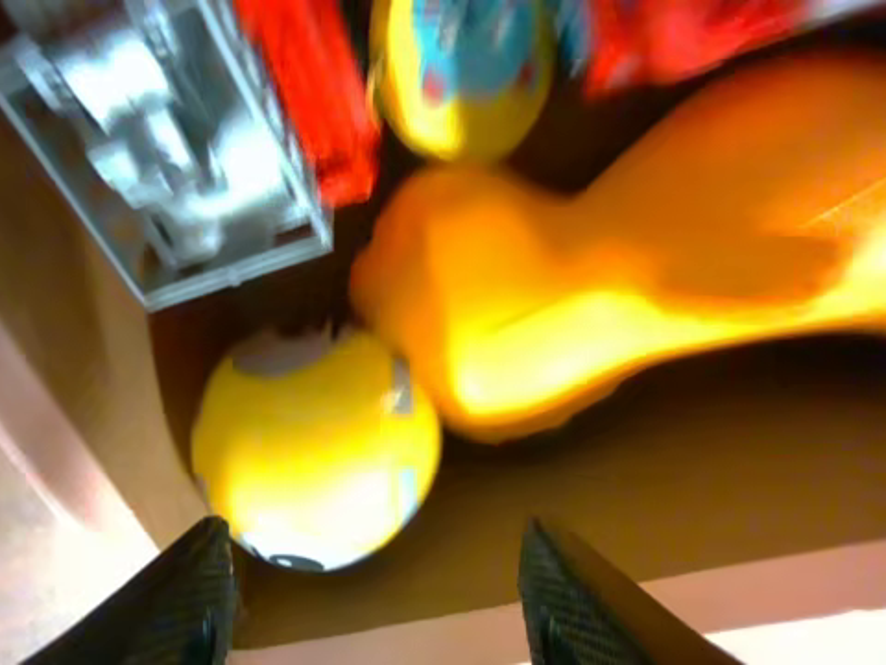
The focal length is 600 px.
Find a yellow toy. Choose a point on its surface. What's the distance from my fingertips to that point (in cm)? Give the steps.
Where the fingertips would meet: at (375, 546), depth ≈ 9.5 cm
Yellow toy: at (316, 436), depth ≈ 12.8 cm
Forward = object depth − fingertip depth = 12.8 − 9.5 = 3.3 cm
Right of the fingertips ≈ -1.3 cm
Down from the fingertips ≈ -1.2 cm
Straight-line distance = √(forward² + right² + down²) = √(3.3² + (-1.3)² + (-1.2)²) = 3.7 cm
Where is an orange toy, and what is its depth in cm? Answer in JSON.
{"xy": [772, 224], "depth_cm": 11.3}
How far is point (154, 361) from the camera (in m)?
0.139
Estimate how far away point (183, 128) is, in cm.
9.5
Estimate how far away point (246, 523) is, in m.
0.132
